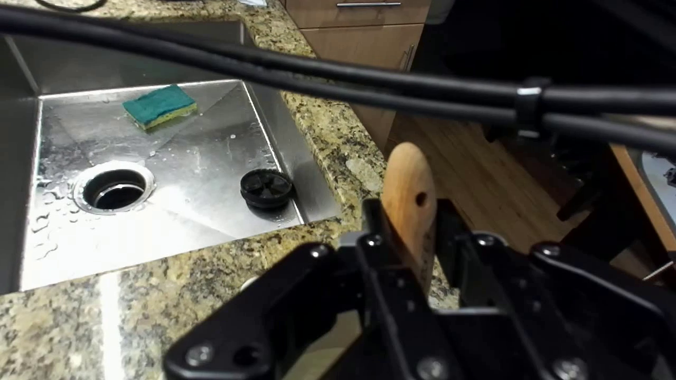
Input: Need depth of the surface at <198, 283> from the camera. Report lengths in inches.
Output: 14.7 in
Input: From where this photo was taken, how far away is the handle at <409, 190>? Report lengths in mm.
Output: 153 mm
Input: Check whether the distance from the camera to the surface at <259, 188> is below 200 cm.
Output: yep
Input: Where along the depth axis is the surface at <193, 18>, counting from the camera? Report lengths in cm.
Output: 72.7 cm
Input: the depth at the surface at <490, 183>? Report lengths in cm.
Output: 182.2 cm
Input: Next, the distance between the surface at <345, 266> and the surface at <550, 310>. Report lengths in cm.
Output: 6.1 cm
